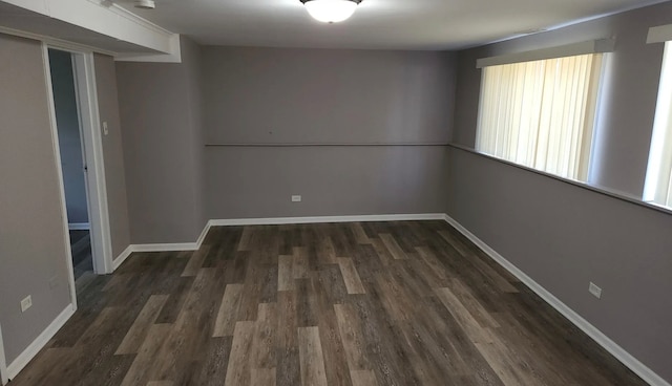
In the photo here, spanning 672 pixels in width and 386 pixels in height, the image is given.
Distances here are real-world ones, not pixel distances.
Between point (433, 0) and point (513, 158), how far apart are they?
2.42m

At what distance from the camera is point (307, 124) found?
5766mm

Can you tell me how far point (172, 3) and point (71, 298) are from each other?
246 cm

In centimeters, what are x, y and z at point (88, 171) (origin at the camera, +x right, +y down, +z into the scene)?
(-229, -20, 403)

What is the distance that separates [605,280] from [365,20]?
259 centimetres

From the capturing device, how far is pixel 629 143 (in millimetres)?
2955

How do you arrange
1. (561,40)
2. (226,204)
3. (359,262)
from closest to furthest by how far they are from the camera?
(561,40), (359,262), (226,204)

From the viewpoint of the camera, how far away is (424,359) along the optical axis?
2.98 m

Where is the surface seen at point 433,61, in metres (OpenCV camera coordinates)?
(1.29, -1.75, 5.77)

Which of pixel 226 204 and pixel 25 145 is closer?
pixel 25 145

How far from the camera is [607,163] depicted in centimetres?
317

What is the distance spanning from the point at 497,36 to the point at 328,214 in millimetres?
3087

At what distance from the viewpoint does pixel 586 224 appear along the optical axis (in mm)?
3348

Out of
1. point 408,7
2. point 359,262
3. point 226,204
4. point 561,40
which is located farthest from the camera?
point 226,204

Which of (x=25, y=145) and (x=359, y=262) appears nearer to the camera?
(x=25, y=145)

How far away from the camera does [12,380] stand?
2691 millimetres

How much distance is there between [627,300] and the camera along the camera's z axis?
116 inches

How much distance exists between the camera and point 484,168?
5.05m

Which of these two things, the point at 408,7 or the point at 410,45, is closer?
the point at 408,7

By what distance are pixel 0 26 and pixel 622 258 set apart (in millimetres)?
4152

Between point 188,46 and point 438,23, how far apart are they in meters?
2.70

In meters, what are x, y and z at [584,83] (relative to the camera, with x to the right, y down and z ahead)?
(1.91, -0.85, 3.36)

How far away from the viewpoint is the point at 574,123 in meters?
3.47
